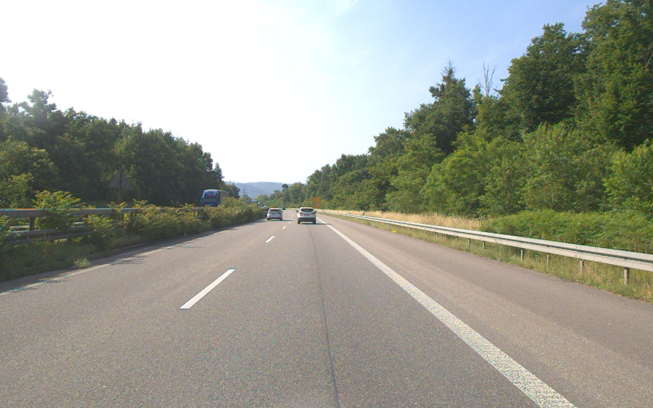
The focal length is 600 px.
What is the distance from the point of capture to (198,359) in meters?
6.11

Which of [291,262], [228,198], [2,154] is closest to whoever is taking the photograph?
[291,262]

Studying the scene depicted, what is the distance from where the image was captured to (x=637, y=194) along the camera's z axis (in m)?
26.3

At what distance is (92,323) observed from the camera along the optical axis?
7939 mm

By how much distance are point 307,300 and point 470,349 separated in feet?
12.9

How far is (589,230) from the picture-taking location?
17.2 m

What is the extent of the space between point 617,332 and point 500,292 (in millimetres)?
3787

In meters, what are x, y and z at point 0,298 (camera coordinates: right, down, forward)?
(-5.36, 1.49, 9.93)

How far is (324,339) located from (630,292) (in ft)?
22.9

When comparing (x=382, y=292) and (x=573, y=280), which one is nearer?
(x=382, y=292)

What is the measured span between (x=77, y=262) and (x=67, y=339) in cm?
985

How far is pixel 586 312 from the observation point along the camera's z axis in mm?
9370

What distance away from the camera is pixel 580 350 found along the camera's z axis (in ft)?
22.3

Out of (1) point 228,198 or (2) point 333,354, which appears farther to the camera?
(1) point 228,198

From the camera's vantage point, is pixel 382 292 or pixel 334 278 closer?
pixel 382 292

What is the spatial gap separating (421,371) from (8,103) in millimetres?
77200

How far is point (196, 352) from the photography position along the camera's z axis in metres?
6.55

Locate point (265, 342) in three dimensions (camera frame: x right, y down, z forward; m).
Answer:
(-0.71, 1.53, 7.00)

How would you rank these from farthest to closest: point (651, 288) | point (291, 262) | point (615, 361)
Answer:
point (291, 262) → point (651, 288) → point (615, 361)

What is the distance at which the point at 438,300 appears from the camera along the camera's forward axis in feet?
34.0

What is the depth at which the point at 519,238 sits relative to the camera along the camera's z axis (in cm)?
1848

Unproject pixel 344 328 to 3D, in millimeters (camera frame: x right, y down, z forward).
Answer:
(234, 1546, 7873)

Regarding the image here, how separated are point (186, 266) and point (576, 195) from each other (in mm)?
22005
